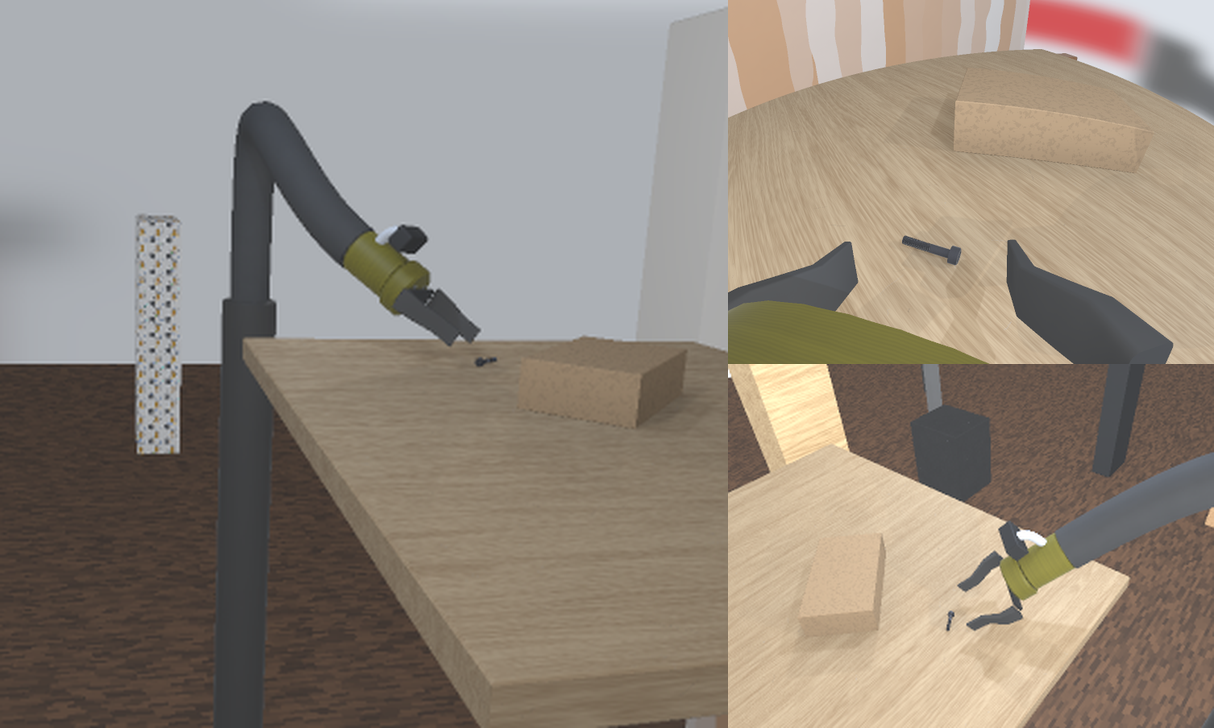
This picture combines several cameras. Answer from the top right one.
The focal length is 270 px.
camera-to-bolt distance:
16 centimeters.
